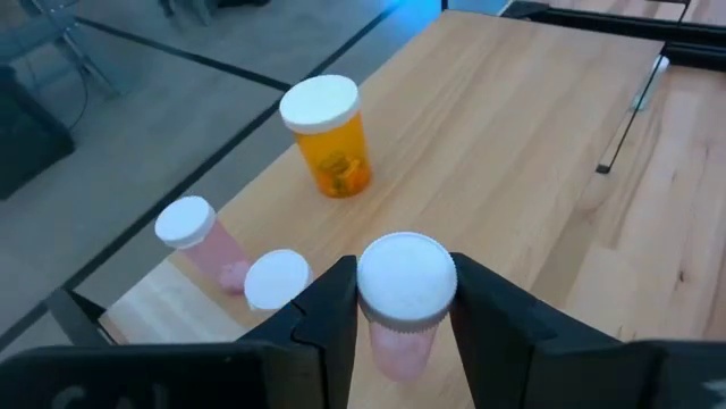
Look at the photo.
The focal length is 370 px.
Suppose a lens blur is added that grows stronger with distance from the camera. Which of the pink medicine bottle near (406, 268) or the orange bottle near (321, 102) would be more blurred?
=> the orange bottle
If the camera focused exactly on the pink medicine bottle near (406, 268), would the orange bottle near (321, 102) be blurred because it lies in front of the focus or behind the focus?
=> behind the focus
